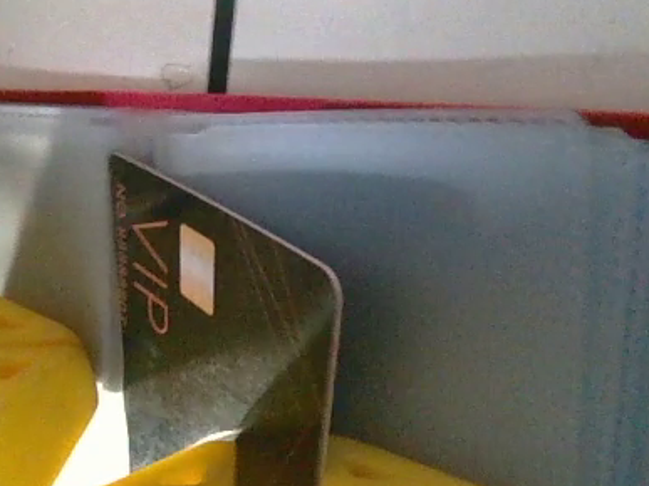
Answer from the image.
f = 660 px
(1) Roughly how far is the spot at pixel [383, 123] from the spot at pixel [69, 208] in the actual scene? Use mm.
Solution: 62mm
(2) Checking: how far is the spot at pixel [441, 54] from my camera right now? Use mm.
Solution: 82mm
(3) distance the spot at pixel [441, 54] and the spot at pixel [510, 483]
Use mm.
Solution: 52mm
